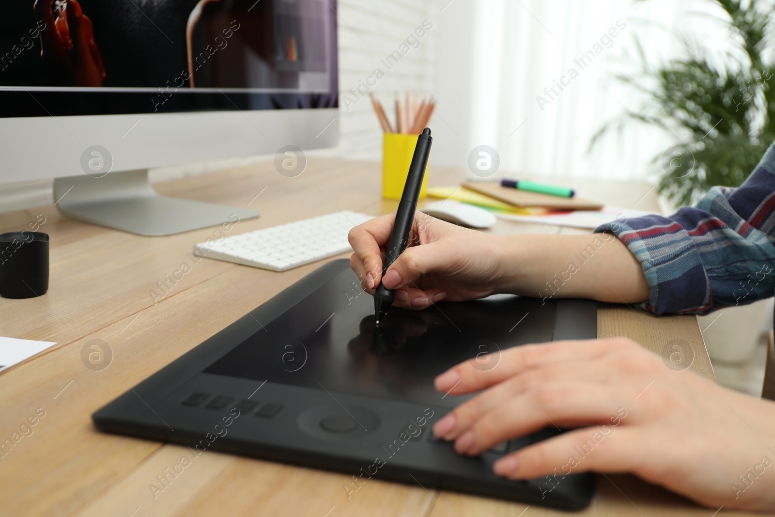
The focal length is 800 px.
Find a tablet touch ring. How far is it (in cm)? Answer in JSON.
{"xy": [337, 422], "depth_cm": 44.7}
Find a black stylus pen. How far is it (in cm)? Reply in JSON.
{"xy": [404, 218], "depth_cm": 61.7}
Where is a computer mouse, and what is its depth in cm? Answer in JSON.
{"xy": [460, 213], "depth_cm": 85.5}
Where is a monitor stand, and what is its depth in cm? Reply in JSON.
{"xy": [137, 205], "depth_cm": 86.2}
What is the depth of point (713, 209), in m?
0.677
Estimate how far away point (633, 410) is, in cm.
42.6
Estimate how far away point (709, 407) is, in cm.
44.0
